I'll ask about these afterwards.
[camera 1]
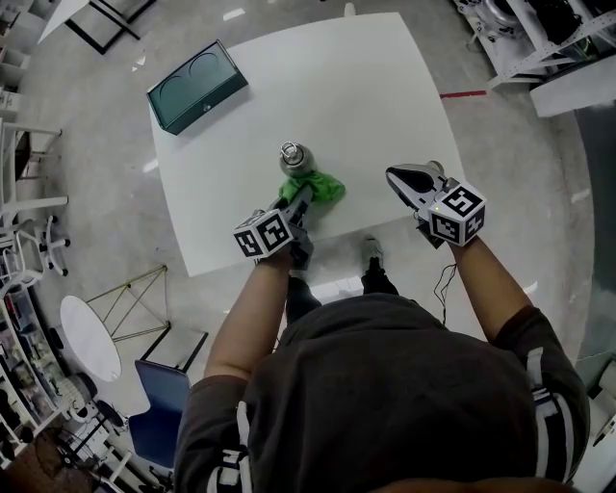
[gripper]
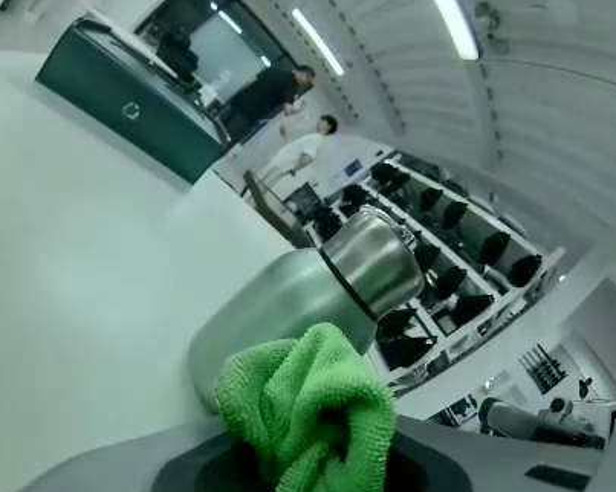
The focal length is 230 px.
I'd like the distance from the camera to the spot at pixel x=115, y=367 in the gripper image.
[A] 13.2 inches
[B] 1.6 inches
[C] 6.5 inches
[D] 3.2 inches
D
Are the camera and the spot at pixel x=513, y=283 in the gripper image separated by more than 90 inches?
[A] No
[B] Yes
A
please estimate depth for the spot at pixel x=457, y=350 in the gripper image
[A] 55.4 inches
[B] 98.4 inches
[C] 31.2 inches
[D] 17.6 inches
A
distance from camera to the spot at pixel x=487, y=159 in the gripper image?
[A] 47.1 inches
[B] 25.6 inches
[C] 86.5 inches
C
